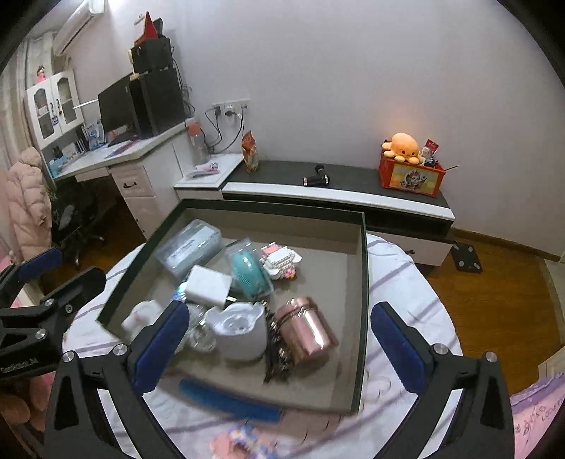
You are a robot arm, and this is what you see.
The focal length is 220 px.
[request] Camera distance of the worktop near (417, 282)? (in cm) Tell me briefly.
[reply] The depth is 24.5 cm.
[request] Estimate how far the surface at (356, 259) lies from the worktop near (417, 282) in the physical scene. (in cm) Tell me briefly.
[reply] roughly 9.3 cm
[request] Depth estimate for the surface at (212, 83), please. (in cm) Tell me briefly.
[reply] Depth: 97.7 cm.
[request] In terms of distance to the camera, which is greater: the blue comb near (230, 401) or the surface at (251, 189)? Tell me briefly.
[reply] The surface at (251, 189) is more distant.
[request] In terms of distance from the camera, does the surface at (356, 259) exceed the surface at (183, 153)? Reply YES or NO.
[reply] NO
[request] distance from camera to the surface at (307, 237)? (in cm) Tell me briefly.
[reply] Looks like 31.3 cm.
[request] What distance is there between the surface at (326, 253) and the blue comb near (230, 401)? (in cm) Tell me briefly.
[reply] Around 22.0 cm.
